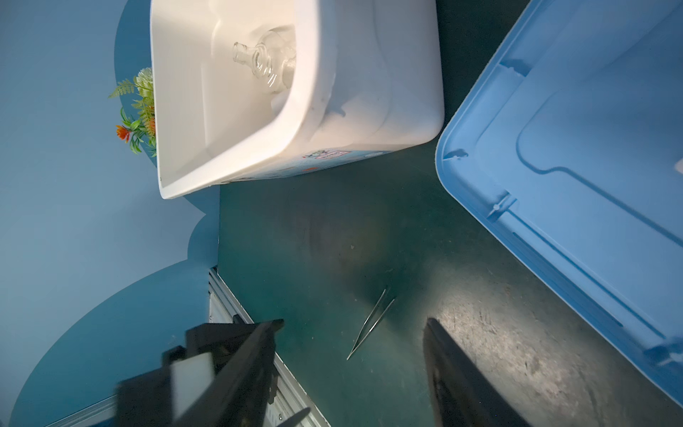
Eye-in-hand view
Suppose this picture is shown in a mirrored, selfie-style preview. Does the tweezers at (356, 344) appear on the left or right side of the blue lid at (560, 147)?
right
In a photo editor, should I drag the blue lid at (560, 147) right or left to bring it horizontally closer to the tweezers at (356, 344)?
left
